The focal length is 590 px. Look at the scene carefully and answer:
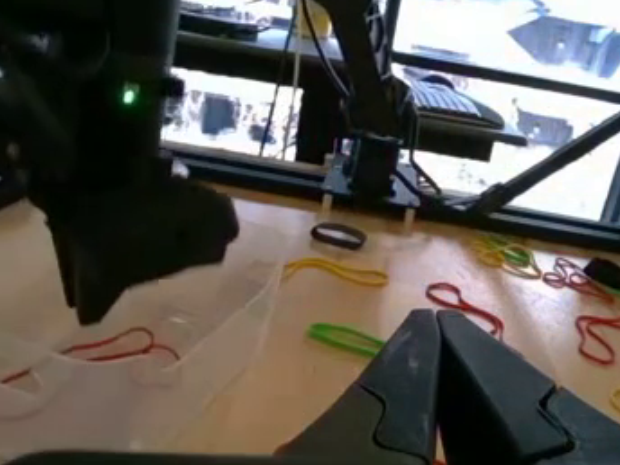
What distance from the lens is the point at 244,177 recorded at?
30.03 inches

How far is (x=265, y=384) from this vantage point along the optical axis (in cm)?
38.7

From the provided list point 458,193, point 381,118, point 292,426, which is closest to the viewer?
point 292,426

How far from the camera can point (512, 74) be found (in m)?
2.311

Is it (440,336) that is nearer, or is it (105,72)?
(440,336)

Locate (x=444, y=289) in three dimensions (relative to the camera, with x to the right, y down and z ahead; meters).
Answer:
(0.131, 0.055, 0.558)

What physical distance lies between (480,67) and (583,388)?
2.109 metres

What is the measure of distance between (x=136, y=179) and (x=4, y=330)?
0.199 metres

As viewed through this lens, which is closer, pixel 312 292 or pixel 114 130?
pixel 114 130

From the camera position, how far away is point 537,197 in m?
0.854

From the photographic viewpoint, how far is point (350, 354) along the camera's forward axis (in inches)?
17.03

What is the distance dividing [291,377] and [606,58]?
2398mm

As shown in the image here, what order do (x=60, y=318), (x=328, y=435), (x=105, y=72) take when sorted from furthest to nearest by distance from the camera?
1. (x=60, y=318)
2. (x=105, y=72)
3. (x=328, y=435)

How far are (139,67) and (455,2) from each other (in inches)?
87.93

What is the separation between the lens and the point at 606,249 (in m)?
0.729

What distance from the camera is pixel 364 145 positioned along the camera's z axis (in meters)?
0.724

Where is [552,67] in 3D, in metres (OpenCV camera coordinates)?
(0.994, -0.676, 2.303)

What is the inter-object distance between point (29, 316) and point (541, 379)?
0.422 meters

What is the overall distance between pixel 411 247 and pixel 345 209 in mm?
121

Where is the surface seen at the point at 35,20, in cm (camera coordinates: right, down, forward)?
(-10.0, -7.8, 22.5)

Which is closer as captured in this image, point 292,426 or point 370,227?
point 292,426

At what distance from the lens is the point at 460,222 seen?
744mm

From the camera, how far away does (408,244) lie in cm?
66.0
